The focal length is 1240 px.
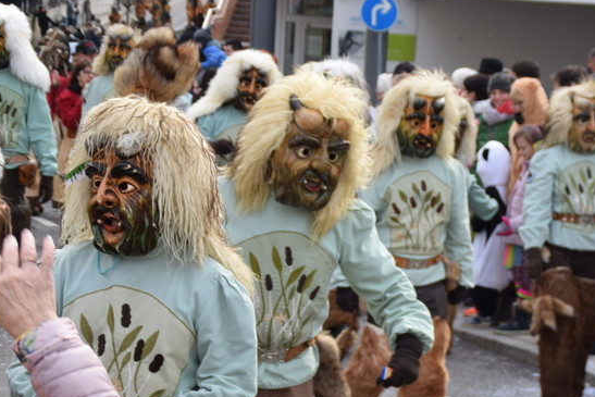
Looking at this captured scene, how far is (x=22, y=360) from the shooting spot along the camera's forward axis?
225 centimetres

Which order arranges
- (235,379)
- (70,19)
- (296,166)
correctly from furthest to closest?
1. (70,19)
2. (296,166)
3. (235,379)

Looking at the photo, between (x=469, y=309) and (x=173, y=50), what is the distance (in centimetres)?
355

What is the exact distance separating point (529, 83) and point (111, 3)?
20.9 m

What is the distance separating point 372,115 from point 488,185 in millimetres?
1150

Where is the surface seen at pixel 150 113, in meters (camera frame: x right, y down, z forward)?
(-0.39, -0.23, 3.39)

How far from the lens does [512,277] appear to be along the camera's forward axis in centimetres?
986

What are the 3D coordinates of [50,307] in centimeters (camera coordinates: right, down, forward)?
(-45, 20, 233)

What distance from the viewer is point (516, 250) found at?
9645 mm

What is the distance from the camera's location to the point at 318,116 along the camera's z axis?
4.51m

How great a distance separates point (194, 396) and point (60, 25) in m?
15.6

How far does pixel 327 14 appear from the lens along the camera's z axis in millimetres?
25782

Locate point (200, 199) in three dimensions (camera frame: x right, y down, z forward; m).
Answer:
(-0.26, 0.00, 3.38)

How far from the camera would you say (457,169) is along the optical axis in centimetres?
690

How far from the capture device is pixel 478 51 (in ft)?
75.5

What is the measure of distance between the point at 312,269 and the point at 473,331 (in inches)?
227

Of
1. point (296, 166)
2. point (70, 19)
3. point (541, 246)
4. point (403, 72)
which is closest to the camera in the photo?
point (296, 166)

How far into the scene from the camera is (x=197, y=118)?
8.76 m

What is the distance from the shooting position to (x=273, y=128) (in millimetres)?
4519

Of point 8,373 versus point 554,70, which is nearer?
point 8,373

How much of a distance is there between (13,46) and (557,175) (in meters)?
4.09

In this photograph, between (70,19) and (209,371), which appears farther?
(70,19)
